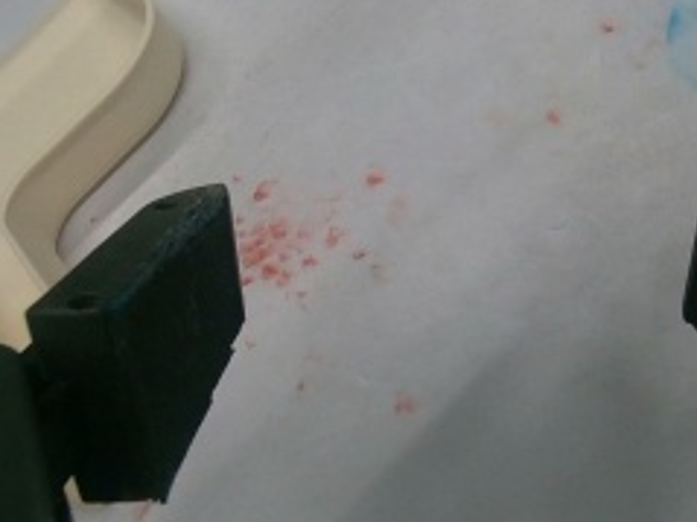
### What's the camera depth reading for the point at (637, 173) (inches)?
About 5.1 in

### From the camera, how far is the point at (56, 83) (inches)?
About 9.4 in

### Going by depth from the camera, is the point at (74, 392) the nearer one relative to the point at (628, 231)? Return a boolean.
True

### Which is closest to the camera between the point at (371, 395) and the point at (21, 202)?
The point at (371, 395)

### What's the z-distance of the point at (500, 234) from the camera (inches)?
About 5.4 in

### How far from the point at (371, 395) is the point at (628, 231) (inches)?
About 2.5 in

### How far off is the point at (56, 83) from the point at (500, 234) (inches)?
About 7.0 in

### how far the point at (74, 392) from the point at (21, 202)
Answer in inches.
About 4.9 in

